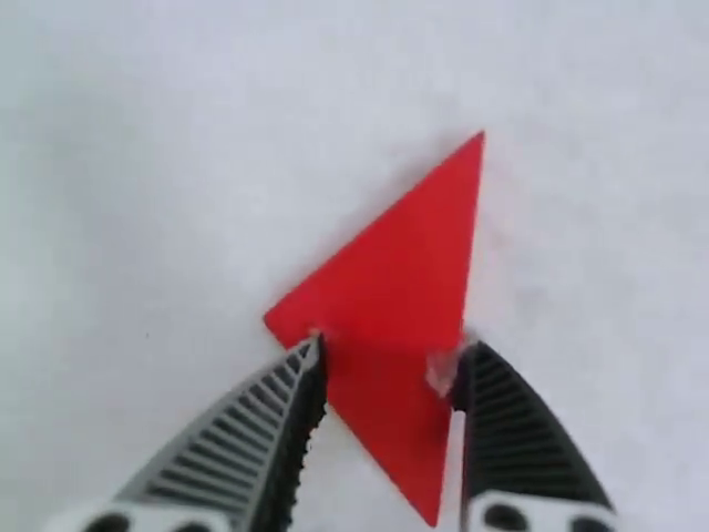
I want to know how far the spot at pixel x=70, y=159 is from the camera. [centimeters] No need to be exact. roughly 12 cm
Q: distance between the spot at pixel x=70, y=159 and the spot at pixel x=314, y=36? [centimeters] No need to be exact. roughly 6 cm
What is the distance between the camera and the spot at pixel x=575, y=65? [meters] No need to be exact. roughly 0.10 m
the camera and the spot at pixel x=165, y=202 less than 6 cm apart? no
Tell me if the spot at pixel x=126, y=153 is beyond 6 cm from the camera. yes
